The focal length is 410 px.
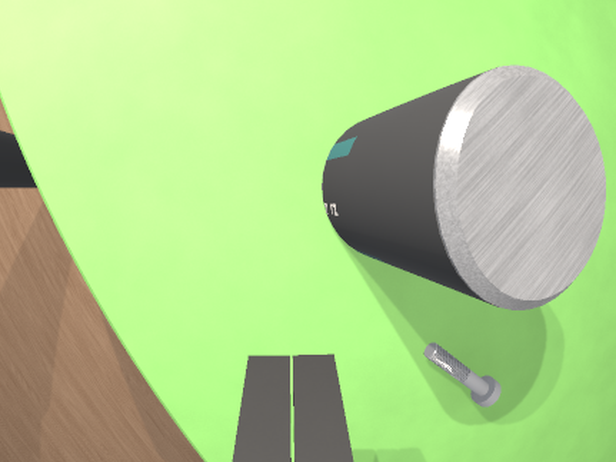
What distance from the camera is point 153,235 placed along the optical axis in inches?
7.30

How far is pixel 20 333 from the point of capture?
942 millimetres

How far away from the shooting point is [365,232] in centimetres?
16.0

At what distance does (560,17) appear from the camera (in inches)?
9.39

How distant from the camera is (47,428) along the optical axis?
977 mm

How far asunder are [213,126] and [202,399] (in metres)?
0.14

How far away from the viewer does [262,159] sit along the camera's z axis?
19.5 cm

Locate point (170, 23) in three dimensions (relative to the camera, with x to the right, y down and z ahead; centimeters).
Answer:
(-6.6, -10.2, 17.8)

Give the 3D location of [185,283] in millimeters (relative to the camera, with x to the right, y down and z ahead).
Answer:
(-59, 25, 191)

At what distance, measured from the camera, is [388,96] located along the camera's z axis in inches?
8.22

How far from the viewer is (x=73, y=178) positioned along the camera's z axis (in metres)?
0.17

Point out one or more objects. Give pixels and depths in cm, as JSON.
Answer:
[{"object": "can", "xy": [475, 188], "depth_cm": 10.0}, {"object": "bolt", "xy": [480, 388], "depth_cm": 22.6}]
